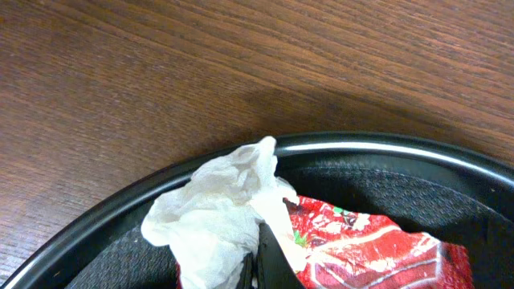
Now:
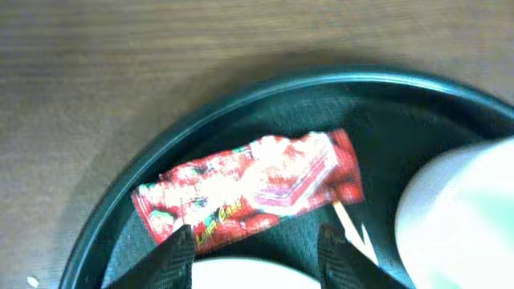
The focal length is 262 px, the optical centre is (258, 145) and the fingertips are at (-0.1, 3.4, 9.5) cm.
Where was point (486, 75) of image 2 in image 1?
out of view
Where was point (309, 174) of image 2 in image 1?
[396, 276]
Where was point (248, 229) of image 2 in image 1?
out of view
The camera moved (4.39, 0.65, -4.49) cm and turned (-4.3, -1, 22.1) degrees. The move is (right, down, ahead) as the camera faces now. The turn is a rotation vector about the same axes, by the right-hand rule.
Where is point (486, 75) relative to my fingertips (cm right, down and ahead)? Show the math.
In image 1: out of view, so can't triangulate
Depth by eye ≈ 17.2 cm
Right of the camera ≈ 15.2 cm
Down from the camera ≈ -4.7 cm
Offset = (right, down, depth) - fingertips = (15.2, -4.7, 17.2) - (-0.1, 3.4, 9.5) = (15.3, -8.1, 7.7) cm
Between the fingers? no
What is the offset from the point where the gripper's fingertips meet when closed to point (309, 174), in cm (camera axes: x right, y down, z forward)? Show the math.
In image 1: (396, 276)
Lens distortion: small
Corrected for the turn = (396, 276) rotated by (4.3, 1, -22.1) degrees = (433, 193)
Disparity in x = 433 - 309 = 124 px
Pixels from centre = 433 - 258 = 175 px
Depth = (focal length · move right - pixels from centre · move ahead) / disparity = (262 · 4.39 - 175 · (-4.49)) / 124 = (1150.18 - (-785.75)) / 124 = 1935.93 / 124 = 15.6 cm
Right of the camera = (x - centre x) · depth / focal length = (309 - 258) · 15.6 / 262 = 3.0 cm
Down from the camera = (y - centre y) · depth / focal length = (174 - 145) · 15.6 / 262 = 1.7 cm
Offset = (right, down, depth) - fingertips = (3.0, 1.7, 15.6) - (-0.1, 3.4, 9.5) = (3.1, -1.7, 6.1) cm
Between the fingers? no
